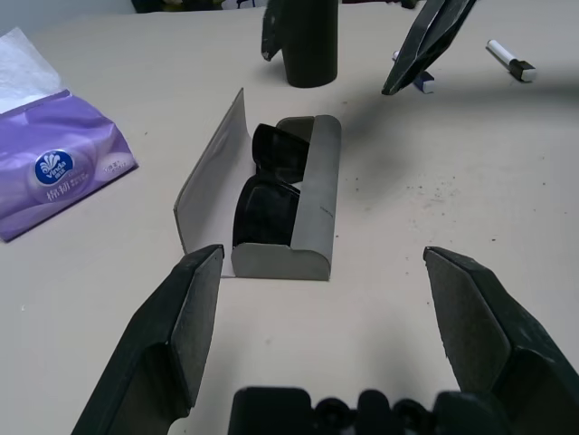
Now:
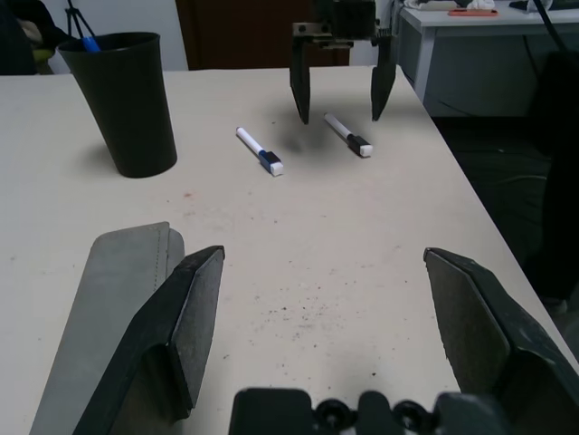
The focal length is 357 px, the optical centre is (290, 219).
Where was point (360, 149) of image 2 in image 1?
[522, 73]
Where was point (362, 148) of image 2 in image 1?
[525, 72]
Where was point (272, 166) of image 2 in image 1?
[425, 83]
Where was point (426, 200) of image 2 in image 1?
out of view
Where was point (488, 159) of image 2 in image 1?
out of view
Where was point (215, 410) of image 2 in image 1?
[354, 241]
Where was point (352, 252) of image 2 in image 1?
[491, 158]
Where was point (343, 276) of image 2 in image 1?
[478, 174]
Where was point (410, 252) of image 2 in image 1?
[555, 164]
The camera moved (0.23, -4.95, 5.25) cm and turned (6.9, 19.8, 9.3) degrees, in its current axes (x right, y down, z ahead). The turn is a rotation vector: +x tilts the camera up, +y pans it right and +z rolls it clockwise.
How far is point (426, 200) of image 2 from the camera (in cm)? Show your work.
Same point in image 1: out of view, so can't triangulate
Estimated depth ≈ 28.6 cm
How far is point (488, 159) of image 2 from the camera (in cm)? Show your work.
Same point in image 1: out of view, so can't triangulate
Estimated depth ≈ 181.9 cm
